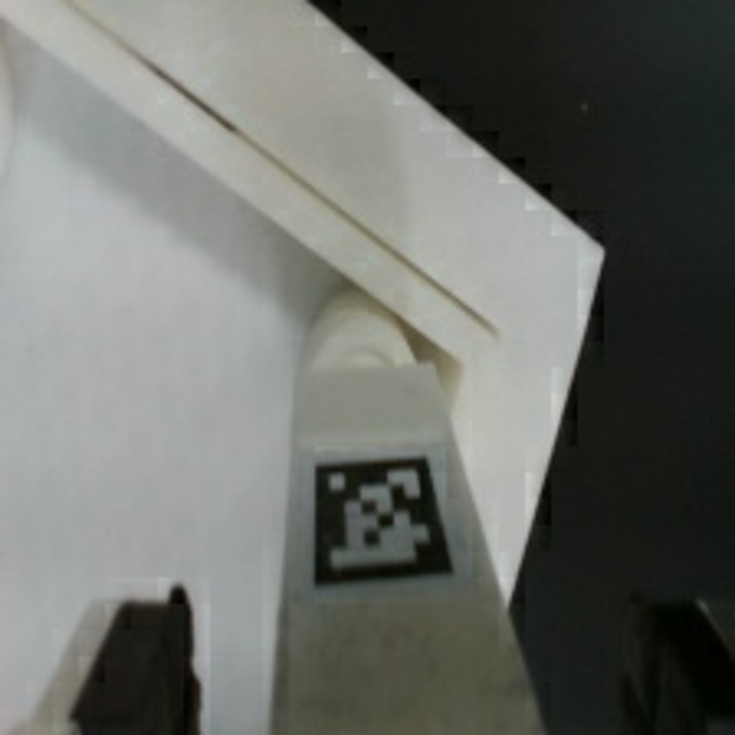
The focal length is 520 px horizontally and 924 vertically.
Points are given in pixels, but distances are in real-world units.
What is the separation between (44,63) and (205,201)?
0.140ft

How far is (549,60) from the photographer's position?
0.480ft

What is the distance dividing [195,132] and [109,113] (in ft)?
0.121

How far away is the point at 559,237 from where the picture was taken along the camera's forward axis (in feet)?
0.407

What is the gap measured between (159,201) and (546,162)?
10.8cm

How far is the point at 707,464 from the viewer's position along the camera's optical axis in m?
0.167

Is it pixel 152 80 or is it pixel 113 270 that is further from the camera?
pixel 113 270

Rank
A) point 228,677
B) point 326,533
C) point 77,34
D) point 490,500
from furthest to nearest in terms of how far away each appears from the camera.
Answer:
point 228,677 > point 490,500 > point 77,34 > point 326,533

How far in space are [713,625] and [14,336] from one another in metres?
0.161

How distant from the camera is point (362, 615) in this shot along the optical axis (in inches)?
2.58

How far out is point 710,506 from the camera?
0.556 ft

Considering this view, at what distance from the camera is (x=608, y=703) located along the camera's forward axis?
6.90 inches

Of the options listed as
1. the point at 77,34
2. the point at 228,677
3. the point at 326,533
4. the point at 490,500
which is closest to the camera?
the point at 326,533

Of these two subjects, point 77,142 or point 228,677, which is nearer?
point 77,142

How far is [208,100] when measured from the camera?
0.112 m

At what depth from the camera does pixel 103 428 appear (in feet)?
0.474

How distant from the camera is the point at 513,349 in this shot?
0.414ft

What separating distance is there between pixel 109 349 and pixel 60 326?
0.042ft

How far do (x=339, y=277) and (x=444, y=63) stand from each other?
44mm

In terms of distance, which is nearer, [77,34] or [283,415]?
[77,34]

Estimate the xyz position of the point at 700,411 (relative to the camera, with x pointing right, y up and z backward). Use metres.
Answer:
(0.104, -0.009, -0.165)

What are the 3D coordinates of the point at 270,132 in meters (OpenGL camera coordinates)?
(-0.023, 0.028, -0.114)

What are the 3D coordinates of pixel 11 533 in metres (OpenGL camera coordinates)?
(-0.102, -0.027, -0.146)
